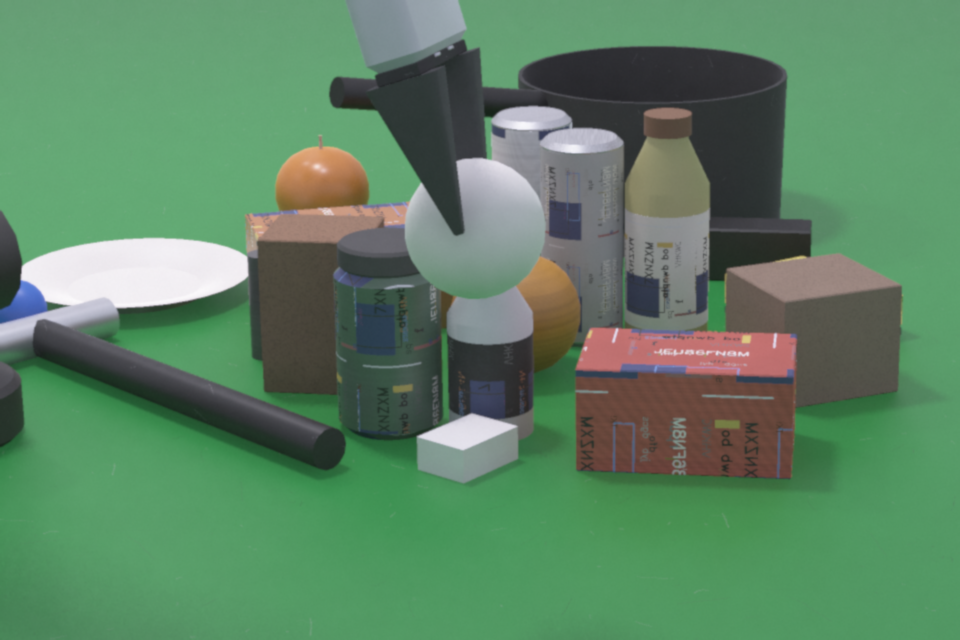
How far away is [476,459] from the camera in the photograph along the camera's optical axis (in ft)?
4.502

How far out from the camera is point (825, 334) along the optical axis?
57.73 inches

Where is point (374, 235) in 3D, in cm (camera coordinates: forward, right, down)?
(143.1, -6.1, -4.9)

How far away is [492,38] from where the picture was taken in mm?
2536

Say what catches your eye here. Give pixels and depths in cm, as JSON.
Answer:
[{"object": "can", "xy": [586, 220], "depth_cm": 155.8}, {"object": "box", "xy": [686, 403], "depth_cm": 136.0}]

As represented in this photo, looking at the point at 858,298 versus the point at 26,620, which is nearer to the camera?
the point at 26,620

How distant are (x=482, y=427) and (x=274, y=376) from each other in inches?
6.86

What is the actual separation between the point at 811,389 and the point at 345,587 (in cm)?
36.8

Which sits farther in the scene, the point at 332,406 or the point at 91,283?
the point at 91,283

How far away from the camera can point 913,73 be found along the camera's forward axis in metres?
2.347

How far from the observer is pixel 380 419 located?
4.669 feet

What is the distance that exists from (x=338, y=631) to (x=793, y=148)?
0.995 meters

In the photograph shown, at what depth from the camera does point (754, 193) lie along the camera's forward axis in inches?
70.50

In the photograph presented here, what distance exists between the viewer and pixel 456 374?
1.422 meters

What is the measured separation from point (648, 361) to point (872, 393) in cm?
18.8

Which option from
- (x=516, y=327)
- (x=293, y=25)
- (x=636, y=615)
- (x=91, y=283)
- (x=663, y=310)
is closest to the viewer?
(x=636, y=615)

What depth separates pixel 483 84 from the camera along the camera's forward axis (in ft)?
7.646

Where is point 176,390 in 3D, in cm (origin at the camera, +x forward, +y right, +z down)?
(146.3, -18.0, 4.2)
